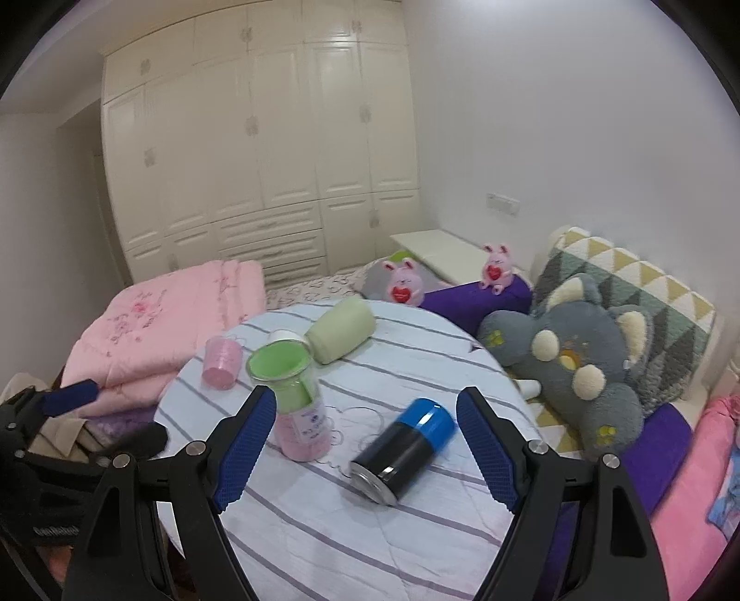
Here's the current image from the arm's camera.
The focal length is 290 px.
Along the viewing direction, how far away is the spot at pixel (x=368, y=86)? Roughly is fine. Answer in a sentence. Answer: It's roughly 1.6 m from the lens.
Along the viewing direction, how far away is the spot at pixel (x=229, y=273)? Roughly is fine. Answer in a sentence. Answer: Its depth is about 1.4 m.
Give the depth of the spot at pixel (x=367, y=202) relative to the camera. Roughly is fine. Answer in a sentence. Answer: It's roughly 2.0 m from the lens.
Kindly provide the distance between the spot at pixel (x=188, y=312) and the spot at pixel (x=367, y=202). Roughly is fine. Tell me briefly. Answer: Roughly 1.5 m in a straight line.
